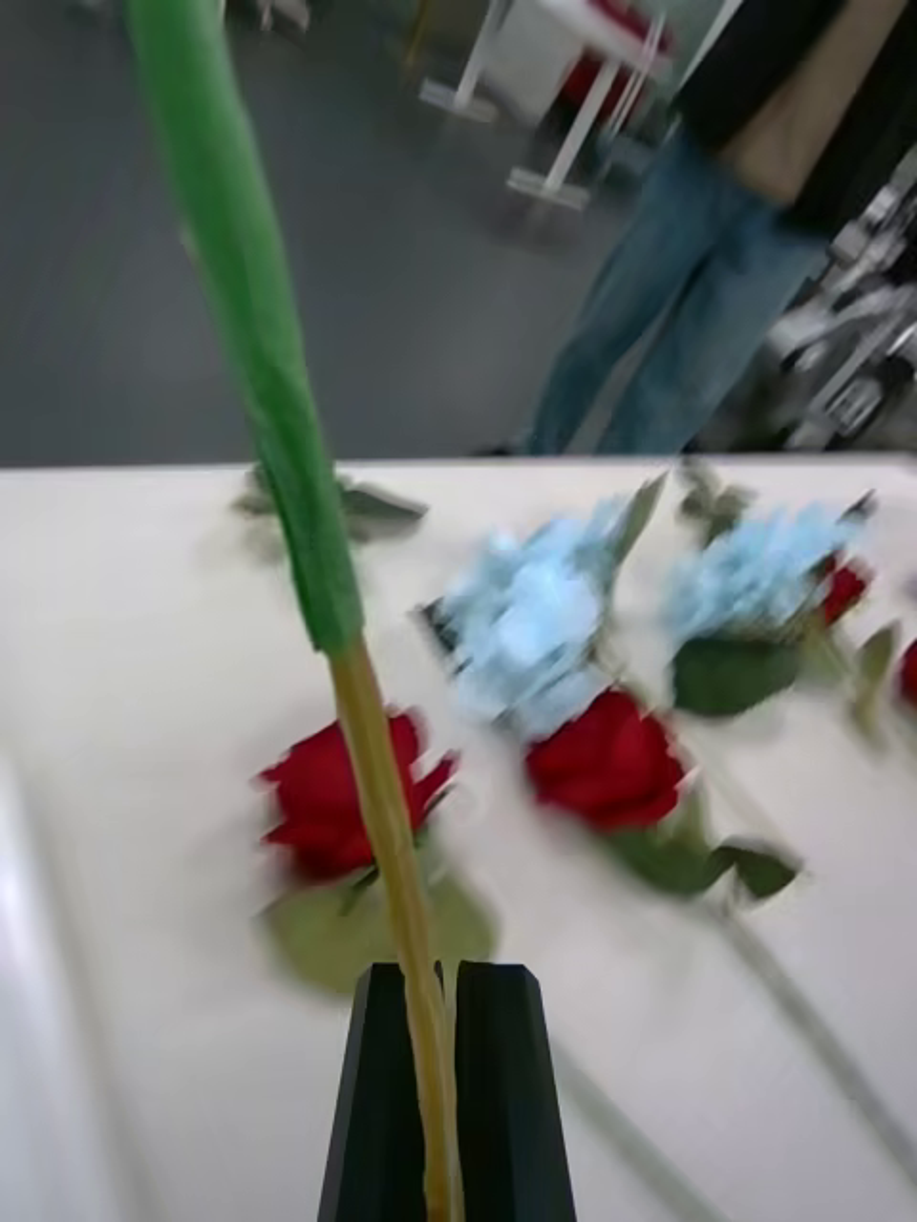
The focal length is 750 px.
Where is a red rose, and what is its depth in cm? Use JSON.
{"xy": [845, 587], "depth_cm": 60.9}
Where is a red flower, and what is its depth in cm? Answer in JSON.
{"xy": [612, 766], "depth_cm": 37.8}
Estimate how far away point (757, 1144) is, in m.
0.342
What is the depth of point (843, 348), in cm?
213.9
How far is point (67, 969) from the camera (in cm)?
27.8
